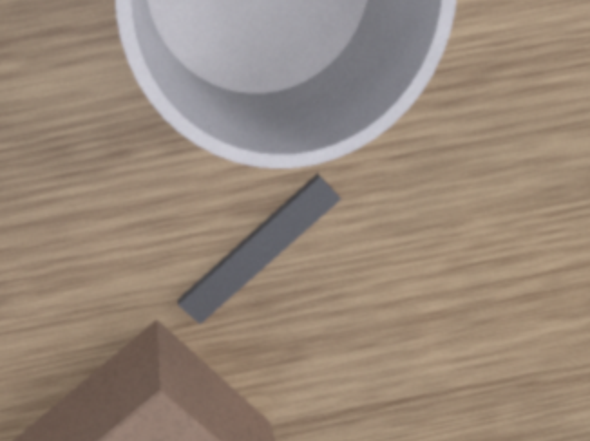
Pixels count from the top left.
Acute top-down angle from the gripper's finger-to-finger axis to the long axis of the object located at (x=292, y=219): 43°
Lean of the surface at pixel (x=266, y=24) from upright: 90°
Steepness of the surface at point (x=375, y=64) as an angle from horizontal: 86°
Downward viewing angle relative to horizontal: 66°
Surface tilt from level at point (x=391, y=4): 85°
